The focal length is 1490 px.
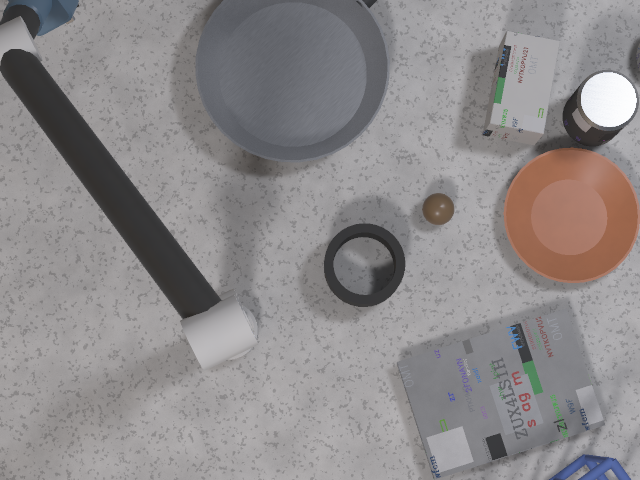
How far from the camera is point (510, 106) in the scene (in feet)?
5.883

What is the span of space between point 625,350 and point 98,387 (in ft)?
2.136

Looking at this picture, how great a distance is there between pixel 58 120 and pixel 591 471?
699mm

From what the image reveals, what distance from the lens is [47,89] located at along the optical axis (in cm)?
155.0

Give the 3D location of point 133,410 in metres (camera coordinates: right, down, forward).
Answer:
(-0.229, 0.209, 1.824)

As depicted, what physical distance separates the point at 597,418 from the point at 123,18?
772mm

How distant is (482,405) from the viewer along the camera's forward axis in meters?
1.805

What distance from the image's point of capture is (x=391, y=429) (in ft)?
5.981

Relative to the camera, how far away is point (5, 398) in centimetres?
182.5

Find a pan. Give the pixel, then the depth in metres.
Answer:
[292,74], 1.871 metres

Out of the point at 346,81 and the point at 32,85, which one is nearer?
the point at 32,85

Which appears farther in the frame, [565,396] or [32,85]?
[565,396]

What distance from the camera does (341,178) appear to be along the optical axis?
186.0 cm

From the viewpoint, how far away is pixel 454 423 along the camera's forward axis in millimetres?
1802

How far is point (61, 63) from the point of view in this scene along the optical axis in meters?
1.875

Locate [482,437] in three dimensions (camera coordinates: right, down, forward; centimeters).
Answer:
(19.7, 23.9, 180.1)

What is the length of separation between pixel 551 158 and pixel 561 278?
0.492 ft
